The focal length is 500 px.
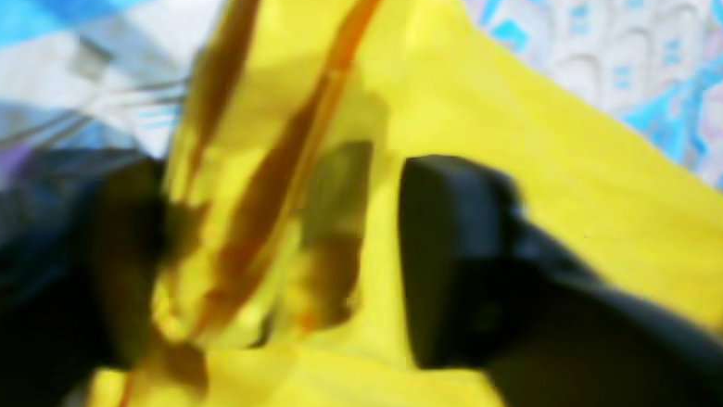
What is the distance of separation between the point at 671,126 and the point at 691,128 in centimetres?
1.9

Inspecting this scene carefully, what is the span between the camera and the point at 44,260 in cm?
6.8

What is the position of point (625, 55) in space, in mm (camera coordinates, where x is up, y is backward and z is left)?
(51, -189, -90)

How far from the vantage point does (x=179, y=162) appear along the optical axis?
103 mm

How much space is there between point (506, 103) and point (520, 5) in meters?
0.027

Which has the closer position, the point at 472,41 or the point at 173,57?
the point at 173,57

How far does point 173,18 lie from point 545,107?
0.117m

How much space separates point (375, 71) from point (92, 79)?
63 millimetres

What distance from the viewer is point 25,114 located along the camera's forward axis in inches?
3.40

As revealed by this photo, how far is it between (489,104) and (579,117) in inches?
1.67

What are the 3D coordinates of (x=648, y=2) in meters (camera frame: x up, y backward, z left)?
(0.068, -0.187, -0.096)

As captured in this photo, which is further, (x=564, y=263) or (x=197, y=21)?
(x=197, y=21)

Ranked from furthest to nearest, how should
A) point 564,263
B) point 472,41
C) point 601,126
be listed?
point 601,126 → point 472,41 → point 564,263

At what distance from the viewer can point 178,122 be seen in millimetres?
103

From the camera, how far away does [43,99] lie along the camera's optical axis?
8.7cm

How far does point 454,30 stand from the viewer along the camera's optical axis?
13.9cm

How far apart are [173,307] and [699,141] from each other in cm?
24.0

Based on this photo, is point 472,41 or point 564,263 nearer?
point 564,263

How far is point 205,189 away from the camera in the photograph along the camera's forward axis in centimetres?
10.2

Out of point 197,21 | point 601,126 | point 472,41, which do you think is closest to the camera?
point 197,21

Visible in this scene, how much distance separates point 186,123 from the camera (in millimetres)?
104

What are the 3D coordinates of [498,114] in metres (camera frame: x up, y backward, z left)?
(0.026, -0.154, -0.039)

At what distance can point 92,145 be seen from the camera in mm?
95
